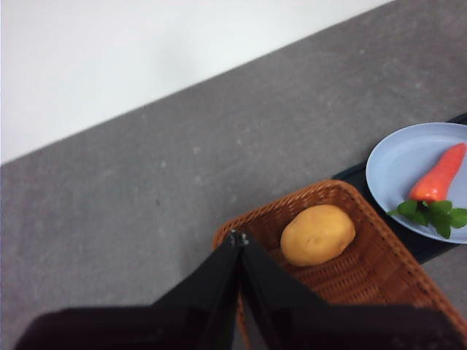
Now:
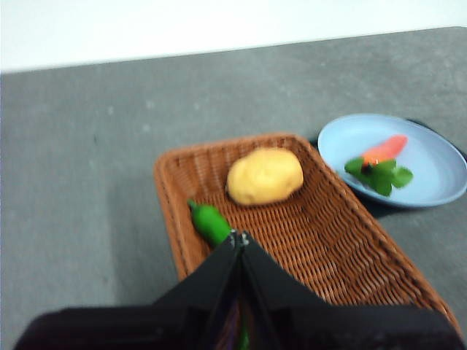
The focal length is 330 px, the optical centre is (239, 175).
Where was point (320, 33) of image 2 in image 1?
[354, 9]
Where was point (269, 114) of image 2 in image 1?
[312, 136]
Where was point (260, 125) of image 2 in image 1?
[304, 154]
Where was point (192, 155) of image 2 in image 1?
[246, 221]
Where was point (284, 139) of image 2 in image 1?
[330, 188]
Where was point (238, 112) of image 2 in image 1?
[280, 141]
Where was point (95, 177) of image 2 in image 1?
[165, 245]
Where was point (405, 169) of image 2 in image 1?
[462, 209]
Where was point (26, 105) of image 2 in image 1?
[92, 173]
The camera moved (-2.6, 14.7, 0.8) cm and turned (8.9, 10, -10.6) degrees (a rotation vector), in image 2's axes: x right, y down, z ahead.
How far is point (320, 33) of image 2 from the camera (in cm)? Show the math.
Same point in image 1: (354, 9)
Lens distortion: small
With the camera's turn undone = (354, 9) rotated by (-8.9, -10, 10.6) degrees = (309, 91)
Parallax in y = 91 - 33 = 58 px
Pixels from centre = 91 - 175 = -84 px
Depth = (focal length × move down - pixels from centre × move ahead) / parallax = (330 × 14.7 - (-84) × 0.8) / 58 = (4851 - (-67.2)) / 58 = 4918.2 / 58 = 84.8 cm
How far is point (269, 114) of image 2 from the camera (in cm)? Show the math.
Same point in image 1: (312, 136)
Lens distortion: small
With the camera's turn undone = (312, 136) rotated by (-8.9, -10, 10.6) degrees = (254, 196)
Parallax in y = 196 - 114 = 82 px
Pixels from centre = 196 - 175 = 21 px
Depth = (focal length × move down - pixels from centre × move ahead) / parallax = (330 × 14.7 - 21 × 0.8) / 82 = (4851 - 16.8) / 82 = 4834.2 / 82 = 59.0 cm
